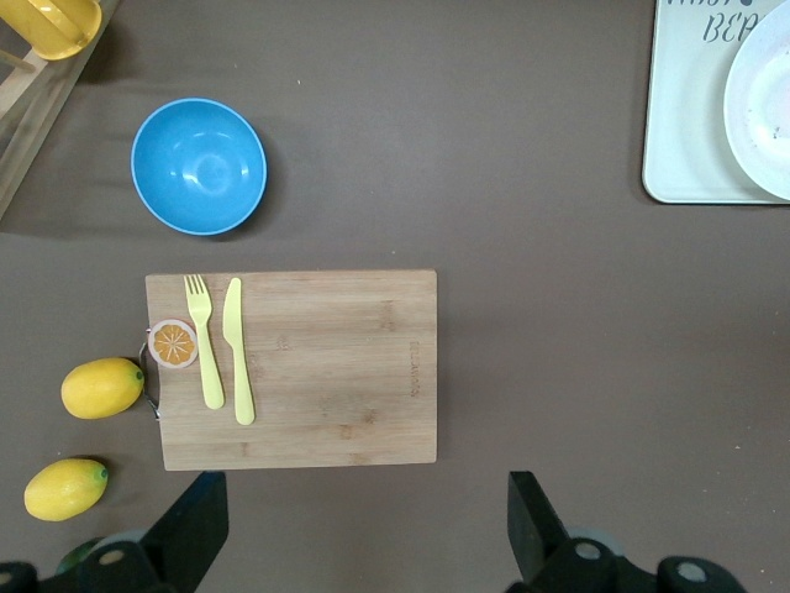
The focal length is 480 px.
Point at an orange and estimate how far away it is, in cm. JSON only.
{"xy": [170, 339], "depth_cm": 54.6}
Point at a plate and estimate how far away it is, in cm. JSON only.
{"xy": [758, 80], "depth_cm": 54.8}
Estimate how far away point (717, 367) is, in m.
0.60
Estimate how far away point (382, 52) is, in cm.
52.5
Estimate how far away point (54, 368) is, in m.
0.56
